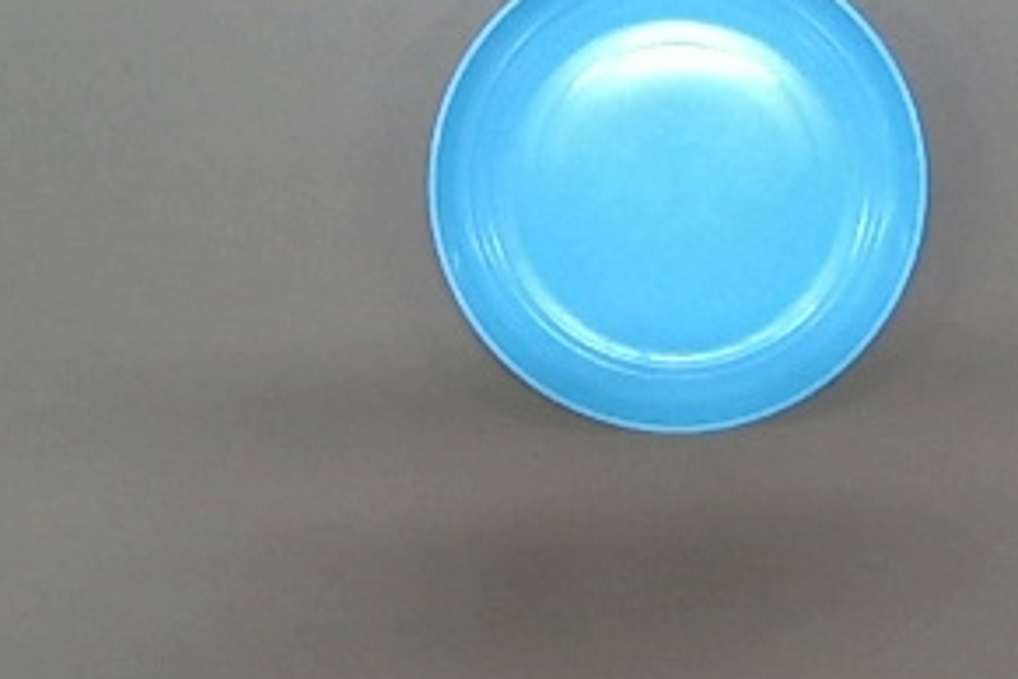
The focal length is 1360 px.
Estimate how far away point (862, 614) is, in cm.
59.3
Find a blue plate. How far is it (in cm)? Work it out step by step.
Location: (676, 138)
Endpoints: (432, 185), (925, 185)
Size in the image = 925 - 432 = 493 px
True size ~ 19.7 cm
Distance from the camera = focal length * true size / size in the image = 1360 * 19.7 / 493 = 54.3 cm
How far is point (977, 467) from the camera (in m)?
0.583
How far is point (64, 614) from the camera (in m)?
0.588
